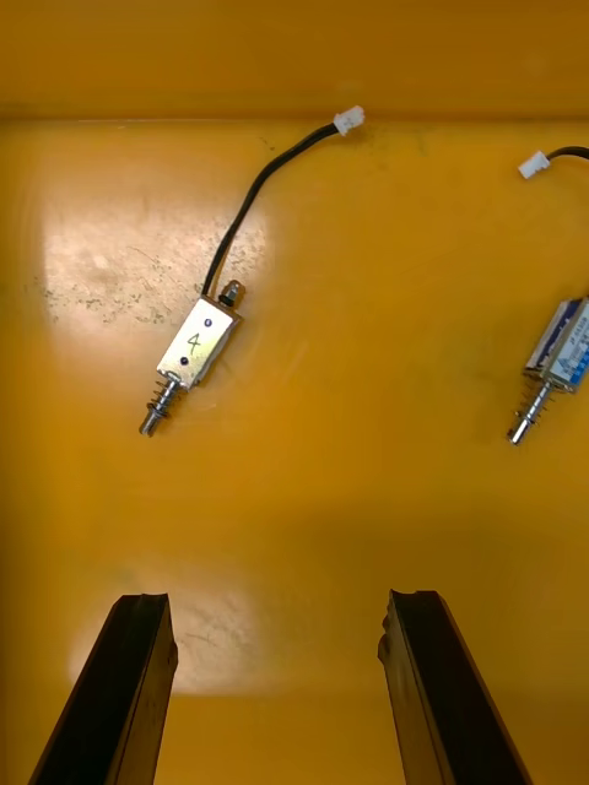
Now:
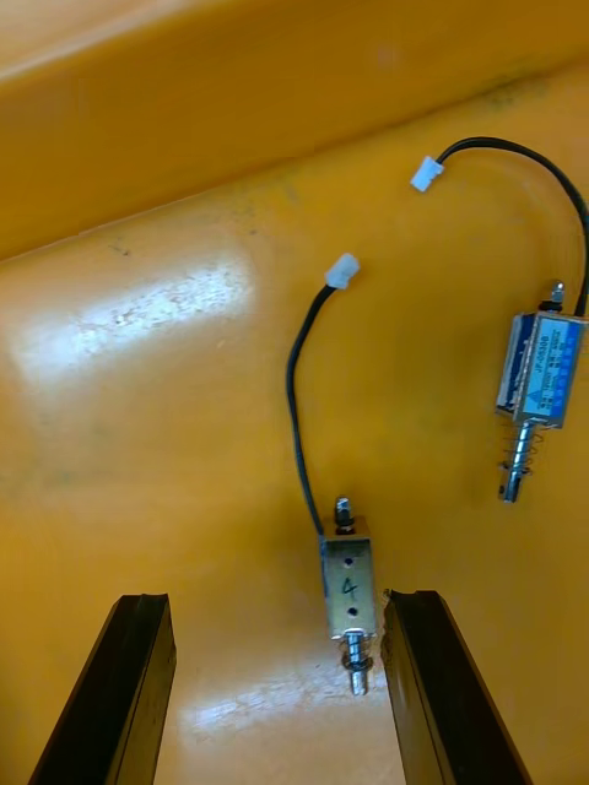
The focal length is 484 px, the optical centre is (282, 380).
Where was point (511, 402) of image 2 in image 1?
[540, 364]
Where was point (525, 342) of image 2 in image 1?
[567, 320]
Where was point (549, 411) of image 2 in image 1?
[569, 377]
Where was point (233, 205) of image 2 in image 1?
[372, 140]
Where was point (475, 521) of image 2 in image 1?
[477, 456]
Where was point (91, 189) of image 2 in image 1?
[280, 82]
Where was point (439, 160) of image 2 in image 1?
[548, 157]
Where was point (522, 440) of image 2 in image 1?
[540, 397]
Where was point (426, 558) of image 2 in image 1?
[429, 475]
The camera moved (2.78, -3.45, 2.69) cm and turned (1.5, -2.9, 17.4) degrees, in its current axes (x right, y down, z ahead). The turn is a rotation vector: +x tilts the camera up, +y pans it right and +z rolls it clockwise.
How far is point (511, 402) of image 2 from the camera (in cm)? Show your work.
Same point in image 1: (540, 364)
Lens distortion: small
Without the rotation = (540, 364) rotated by (-1.5, 2.9, -17.4) degrees = (556, 294)
Shift in y = 294 - 402 = -108 px
Pixels from centre = 294 - 380 = -86 px
Depth = (focal length * move down - pixels from centre * move ahead) / shift = (484 * (-3.45) - (-86) * 2.69) / (-108) = (-1669.8 - (-231.34)) / (-108) = -1438.46 / (-108) = 13.3 cm
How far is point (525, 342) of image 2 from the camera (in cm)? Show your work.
Same point in image 1: (567, 320)
Lens distortion: small
Without the rotation = (567, 320) rotated by (-1.5, 2.9, -17.4) degrees = (569, 243)
Shift in y = 243 - 342 = -99 px
Pixels from centre = 243 - 380 = -137 px
Depth = (focal length * move down - pixels from centre * move ahead) / shift = (484 * (-3.45) - (-137) * 2.69) / (-99) = (-1669.8 - (-368.53)) / (-99) = -1301.27 / (-99) = 13.1 cm
